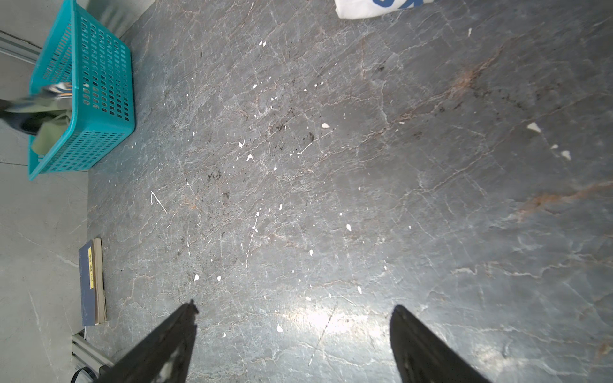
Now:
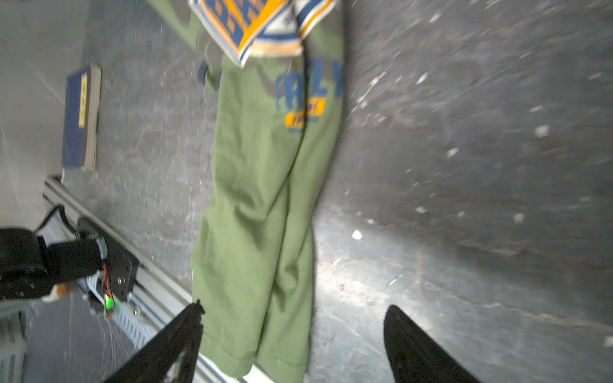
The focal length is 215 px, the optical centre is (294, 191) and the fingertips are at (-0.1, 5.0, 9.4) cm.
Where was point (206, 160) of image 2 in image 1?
[177, 293]
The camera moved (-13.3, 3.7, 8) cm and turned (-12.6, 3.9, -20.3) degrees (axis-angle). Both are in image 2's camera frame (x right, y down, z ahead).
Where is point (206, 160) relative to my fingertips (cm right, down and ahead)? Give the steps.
In image 1: (177, 293)
Lens distortion: small
Without the rotation = (177, 293) rotated by (12.6, -3.9, 20.3) degrees = (145, 196)
Parallax in x = 145 - 206 = -61 px
Pixels from centre = 145 - 294 = -149 px
Depth = (focal length · move right - pixels from centre · move ahead) / parallax = (215 · (-13.3) - (-149) · 8) / (-61) = (-2859.5 - (-1192)) / (-61) = -1667.5 / (-61) = 27.3 cm
Right of the camera ≈ -11.2 cm
Down from the camera ≈ -3.7 cm
From the fingertips = (right, down, depth) - fingertips = (-11.2, -3.7, 27.3) - (-0.1, 5.0, 9.4) = (-11.1, -8.7, 17.9) cm
Between the fingers? no
